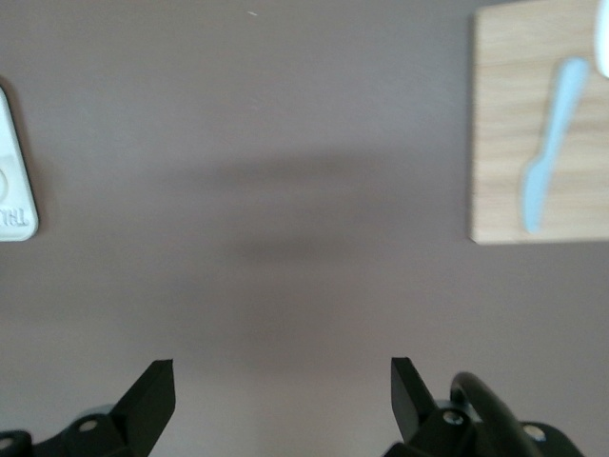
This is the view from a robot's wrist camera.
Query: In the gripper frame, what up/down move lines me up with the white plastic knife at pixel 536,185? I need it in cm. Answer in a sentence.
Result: For the arm to point straight at the white plastic knife at pixel 536,185, its up/down shift in the gripper's own frame is 8.1 centimeters up.
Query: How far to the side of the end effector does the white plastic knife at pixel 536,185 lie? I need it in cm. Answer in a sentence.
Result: Relative to the jaws, the side-to-side position of the white plastic knife at pixel 536,185 is 25.5 centimeters right.
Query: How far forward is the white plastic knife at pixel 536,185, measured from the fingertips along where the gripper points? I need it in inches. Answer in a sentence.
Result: Measured along the approach axis, the fingertips are short of the white plastic knife at pixel 536,185 by 9.1 inches.
